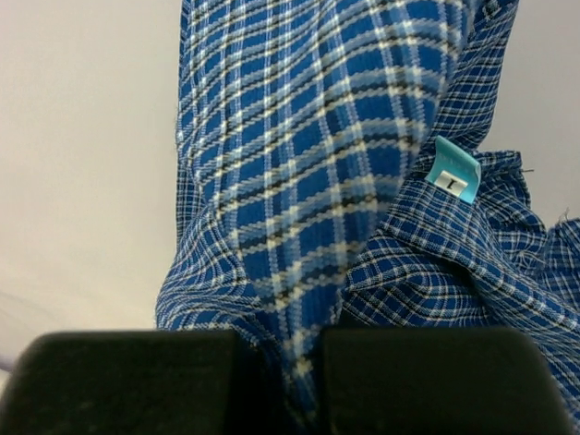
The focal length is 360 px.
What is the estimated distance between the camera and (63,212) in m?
0.31

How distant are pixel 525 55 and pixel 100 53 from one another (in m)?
0.29

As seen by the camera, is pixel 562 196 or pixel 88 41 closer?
pixel 88 41

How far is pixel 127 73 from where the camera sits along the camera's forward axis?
234 millimetres

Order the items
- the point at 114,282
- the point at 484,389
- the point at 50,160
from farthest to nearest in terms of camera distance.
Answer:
the point at 114,282, the point at 50,160, the point at 484,389

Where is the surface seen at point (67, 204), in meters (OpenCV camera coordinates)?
(-0.186, -0.011, 0.303)

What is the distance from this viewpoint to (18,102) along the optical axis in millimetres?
237

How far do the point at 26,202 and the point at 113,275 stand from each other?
0.11 meters

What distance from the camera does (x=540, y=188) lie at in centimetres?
37.3

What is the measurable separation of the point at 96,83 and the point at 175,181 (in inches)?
3.65

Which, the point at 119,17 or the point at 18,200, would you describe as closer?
the point at 119,17

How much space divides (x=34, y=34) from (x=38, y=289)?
272mm

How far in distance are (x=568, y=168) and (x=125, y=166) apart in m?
0.42

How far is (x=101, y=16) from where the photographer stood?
209 mm

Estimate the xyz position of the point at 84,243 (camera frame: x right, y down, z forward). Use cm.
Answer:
(-19.2, 2.4, 33.8)

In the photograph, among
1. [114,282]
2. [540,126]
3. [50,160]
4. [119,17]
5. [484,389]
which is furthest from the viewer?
[114,282]

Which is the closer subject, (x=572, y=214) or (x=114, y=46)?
(x=114, y=46)

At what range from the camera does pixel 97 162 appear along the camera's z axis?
278 millimetres

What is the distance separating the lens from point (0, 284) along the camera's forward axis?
1.190ft

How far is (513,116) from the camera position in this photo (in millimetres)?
302

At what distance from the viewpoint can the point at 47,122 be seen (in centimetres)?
25.0

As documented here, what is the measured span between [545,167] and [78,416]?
0.42 m

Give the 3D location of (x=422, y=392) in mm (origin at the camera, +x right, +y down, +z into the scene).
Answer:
(11, 15, 30)
